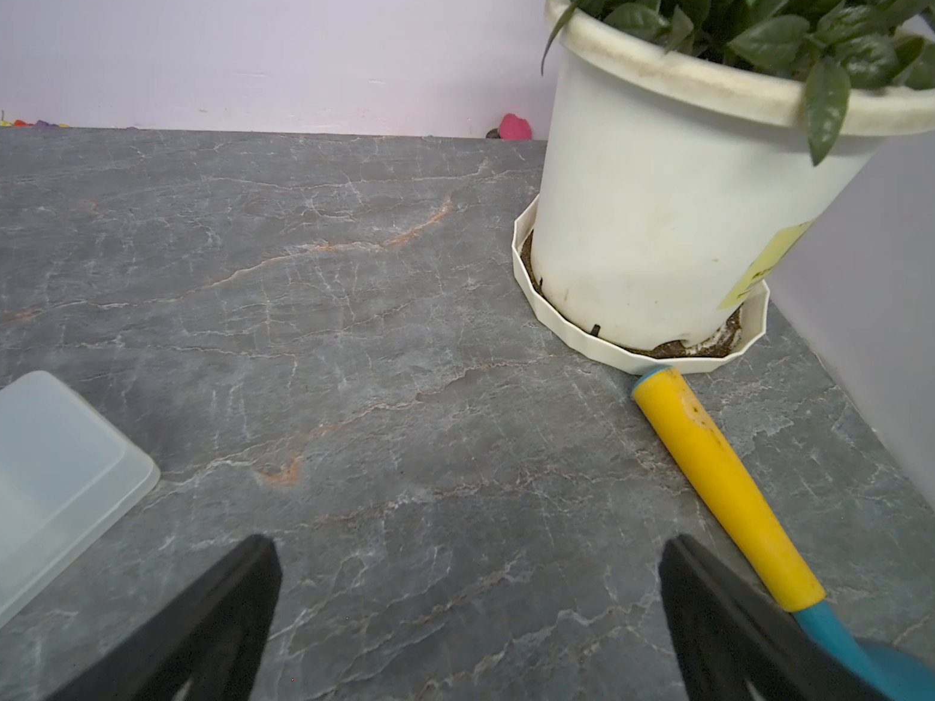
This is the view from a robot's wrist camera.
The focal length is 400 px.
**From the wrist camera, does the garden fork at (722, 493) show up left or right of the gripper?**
right

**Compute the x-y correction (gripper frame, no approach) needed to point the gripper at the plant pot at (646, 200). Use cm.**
7.7 centimetres right; 5.9 centimetres up

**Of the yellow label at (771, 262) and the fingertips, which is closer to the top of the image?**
the yellow label at (771, 262)

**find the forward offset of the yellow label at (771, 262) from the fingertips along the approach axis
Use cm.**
12.3 centimetres

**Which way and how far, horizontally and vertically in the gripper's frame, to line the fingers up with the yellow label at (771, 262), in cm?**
14.4 centimetres right; 3.1 centimetres up

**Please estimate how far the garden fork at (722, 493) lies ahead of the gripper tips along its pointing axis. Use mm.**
68 millimetres

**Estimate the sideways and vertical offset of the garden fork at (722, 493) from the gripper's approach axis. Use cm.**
11.3 centimetres right; 5.0 centimetres down

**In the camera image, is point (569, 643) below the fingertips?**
yes

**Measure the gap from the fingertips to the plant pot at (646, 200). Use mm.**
151 millimetres

